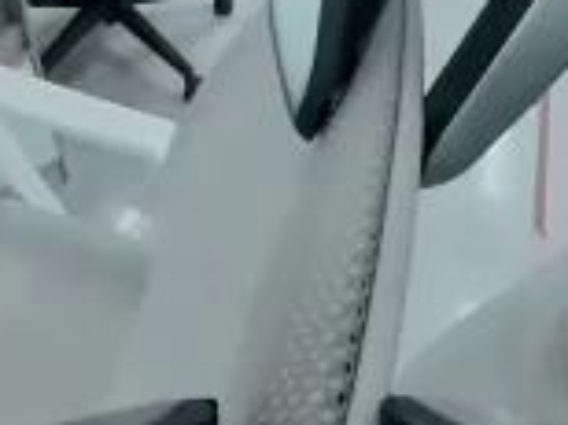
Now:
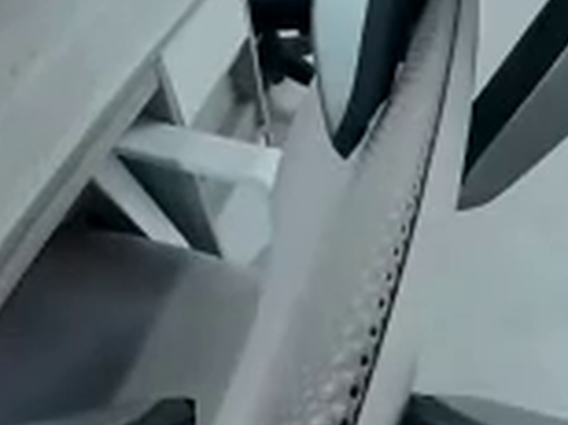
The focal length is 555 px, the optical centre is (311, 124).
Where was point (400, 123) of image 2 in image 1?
moved
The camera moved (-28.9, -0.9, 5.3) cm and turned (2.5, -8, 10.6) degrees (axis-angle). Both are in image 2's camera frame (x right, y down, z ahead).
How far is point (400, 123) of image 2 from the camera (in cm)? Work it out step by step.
Match in image 1: it moved, so can't triangulate
Depth by eye ≈ 13.4 cm
